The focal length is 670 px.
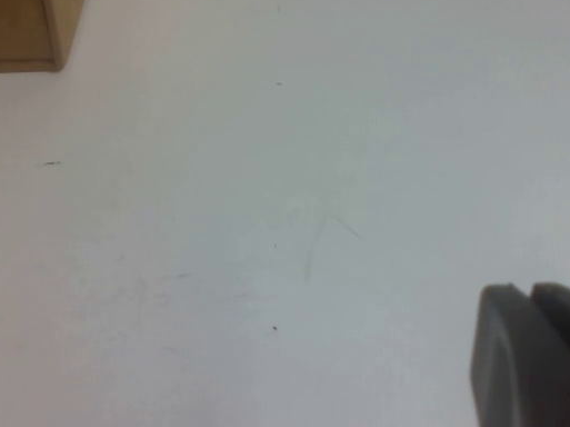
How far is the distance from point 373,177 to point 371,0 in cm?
21.3

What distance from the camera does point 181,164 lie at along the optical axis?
0.358 metres

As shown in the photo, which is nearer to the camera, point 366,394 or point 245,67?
point 366,394

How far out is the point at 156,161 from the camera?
35.9 cm

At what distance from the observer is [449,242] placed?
0.314 meters

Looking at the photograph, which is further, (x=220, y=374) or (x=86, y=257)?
(x=86, y=257)

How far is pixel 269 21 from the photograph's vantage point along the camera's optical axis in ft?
1.581

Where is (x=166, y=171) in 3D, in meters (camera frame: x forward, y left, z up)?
(0.353, 0.063, 0.022)

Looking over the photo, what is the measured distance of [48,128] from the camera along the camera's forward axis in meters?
0.381

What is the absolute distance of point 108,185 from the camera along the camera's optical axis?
344 mm

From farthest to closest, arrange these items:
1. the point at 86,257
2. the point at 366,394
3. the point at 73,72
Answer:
the point at 73,72, the point at 86,257, the point at 366,394

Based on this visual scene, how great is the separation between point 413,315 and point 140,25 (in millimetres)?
306

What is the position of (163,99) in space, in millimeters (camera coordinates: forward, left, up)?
(405, 73, 69)

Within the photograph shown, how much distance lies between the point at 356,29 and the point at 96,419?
329 millimetres

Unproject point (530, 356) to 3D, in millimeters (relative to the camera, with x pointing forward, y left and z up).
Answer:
(89, -32, -19)

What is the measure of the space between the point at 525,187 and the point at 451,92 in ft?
0.304

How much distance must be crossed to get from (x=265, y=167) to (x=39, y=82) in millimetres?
165

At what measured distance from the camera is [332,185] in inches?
13.59

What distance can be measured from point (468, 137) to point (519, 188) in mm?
47

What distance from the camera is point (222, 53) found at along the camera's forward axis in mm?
447

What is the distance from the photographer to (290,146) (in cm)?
37.1

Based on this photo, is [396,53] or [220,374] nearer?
[220,374]

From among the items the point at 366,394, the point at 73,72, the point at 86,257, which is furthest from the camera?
the point at 73,72
